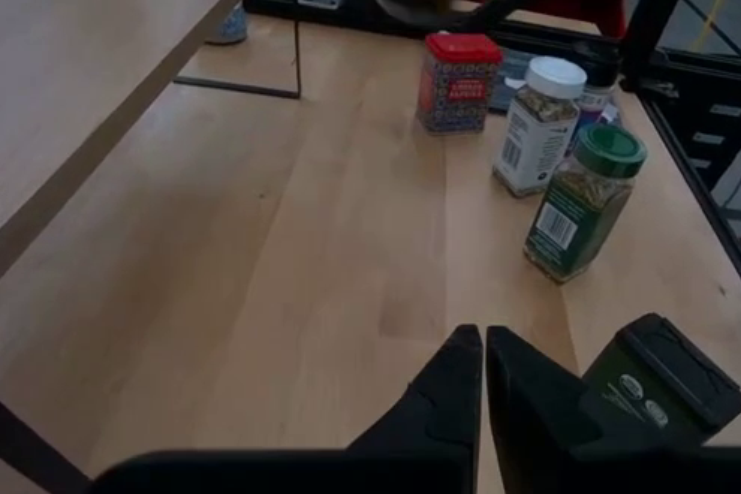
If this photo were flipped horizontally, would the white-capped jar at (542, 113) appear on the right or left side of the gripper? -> Left.
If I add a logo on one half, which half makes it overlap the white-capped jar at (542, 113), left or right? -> Right.
